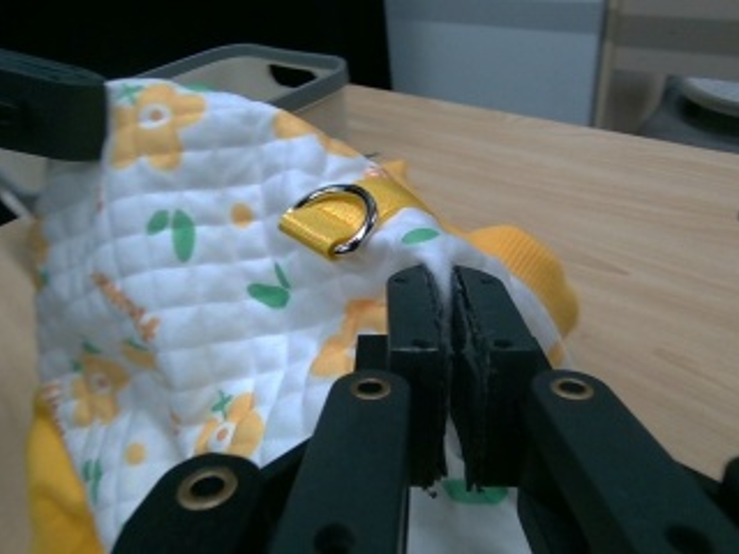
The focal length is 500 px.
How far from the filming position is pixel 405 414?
6.3cm

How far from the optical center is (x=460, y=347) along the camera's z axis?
3.30 inches

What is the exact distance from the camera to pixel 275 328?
13.4cm

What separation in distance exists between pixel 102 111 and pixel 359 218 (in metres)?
0.078

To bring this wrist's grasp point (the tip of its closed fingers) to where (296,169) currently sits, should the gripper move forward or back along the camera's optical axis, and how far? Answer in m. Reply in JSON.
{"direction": "forward", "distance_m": 0.031}

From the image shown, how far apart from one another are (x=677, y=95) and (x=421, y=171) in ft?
5.667

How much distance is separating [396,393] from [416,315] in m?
0.019

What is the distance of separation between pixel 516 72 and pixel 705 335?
1380mm

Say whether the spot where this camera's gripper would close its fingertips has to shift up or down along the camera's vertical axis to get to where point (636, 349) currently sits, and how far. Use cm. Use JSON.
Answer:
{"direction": "down", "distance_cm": 2.9}

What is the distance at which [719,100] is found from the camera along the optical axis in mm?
1479

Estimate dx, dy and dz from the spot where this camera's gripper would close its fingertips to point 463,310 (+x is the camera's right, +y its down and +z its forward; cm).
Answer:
(0.2, -0.3, -2.4)

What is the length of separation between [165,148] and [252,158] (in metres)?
0.024

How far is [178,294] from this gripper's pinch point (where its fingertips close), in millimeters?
72

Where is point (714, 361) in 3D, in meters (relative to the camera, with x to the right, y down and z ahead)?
(0.172, 0.042, 0.240)

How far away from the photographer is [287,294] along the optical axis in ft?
0.443

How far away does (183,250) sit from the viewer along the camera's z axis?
0.463 ft

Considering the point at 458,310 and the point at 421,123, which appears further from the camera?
the point at 421,123

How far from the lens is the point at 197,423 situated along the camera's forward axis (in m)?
0.131

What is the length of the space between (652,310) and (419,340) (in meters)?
0.249

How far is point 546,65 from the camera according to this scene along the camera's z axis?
137.6 cm

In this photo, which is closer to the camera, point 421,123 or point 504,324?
point 504,324

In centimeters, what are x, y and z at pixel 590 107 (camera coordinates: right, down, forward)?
(61.3, -47.1, 135.6)

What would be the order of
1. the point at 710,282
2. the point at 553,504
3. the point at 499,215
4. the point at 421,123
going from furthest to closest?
the point at 421,123 > the point at 499,215 > the point at 710,282 > the point at 553,504

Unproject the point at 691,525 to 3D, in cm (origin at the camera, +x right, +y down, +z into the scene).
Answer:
(3.0, 2.3, 4.4)

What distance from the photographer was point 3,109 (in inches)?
5.00

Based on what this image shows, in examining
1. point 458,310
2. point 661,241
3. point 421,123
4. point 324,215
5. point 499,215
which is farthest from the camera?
point 421,123

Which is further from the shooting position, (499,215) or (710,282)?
(499,215)
